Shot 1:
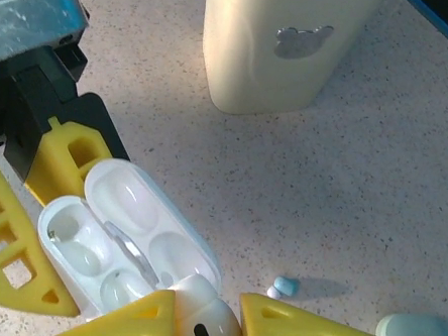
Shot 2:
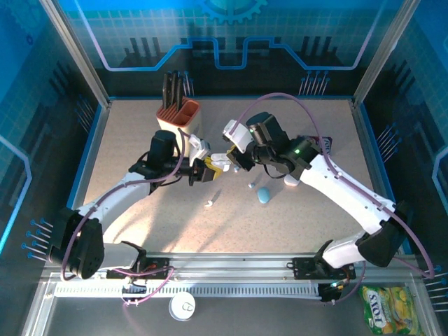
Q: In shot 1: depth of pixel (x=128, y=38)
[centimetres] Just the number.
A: 45.7
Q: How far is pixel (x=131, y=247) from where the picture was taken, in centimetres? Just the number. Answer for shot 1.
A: 13.2
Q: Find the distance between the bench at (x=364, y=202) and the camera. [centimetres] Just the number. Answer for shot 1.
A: 41.3
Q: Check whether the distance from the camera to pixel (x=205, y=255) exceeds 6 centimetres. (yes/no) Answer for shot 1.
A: Yes.
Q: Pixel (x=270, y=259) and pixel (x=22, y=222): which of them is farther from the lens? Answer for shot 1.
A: pixel (x=270, y=259)
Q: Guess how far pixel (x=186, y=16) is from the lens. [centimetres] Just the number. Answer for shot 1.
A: 48.1
